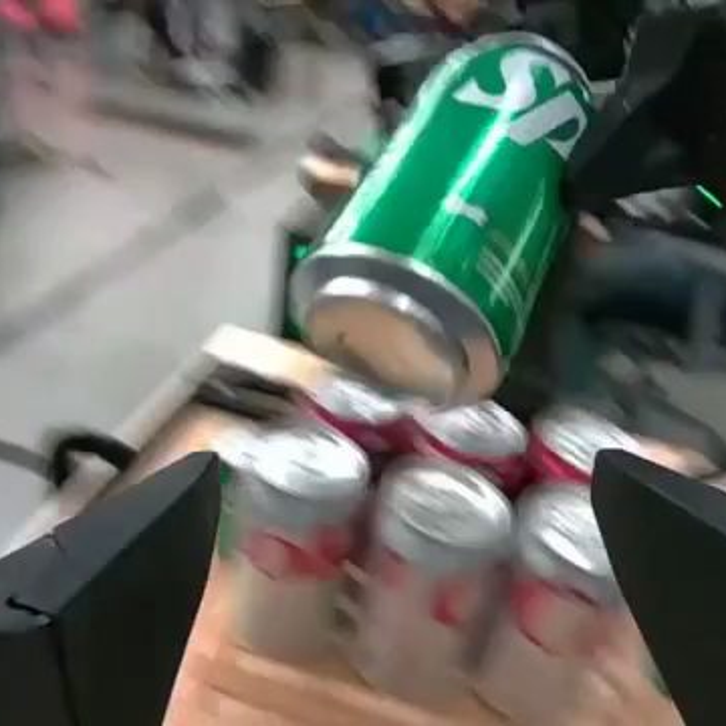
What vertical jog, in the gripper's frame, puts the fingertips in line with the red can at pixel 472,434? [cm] 10.0 centimeters down
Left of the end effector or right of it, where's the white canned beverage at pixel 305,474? Left
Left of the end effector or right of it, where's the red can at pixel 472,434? Right
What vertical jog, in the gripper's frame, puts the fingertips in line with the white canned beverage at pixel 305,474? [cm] 9.9 centimeters down
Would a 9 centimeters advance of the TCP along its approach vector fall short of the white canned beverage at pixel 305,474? Yes
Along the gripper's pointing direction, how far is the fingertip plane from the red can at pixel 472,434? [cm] 22.6 centimeters
